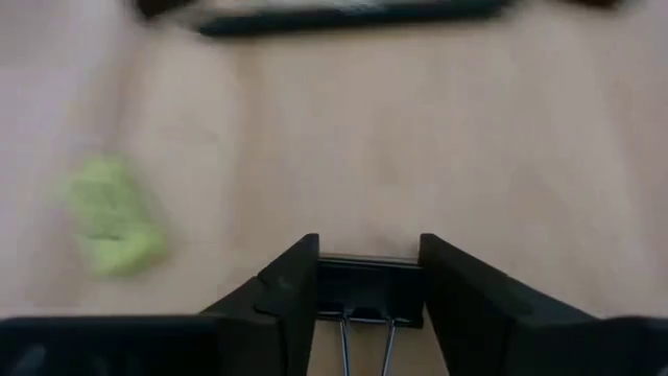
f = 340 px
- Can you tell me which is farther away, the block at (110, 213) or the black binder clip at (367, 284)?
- the block
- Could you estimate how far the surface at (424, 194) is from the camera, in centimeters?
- 12.1 centimeters
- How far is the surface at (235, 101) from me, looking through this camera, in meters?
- 0.138 meters
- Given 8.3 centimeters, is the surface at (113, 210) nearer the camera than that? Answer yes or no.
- no
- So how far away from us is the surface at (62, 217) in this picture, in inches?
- 4.8 inches
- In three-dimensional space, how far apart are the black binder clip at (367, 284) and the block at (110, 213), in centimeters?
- 9.5 centimeters
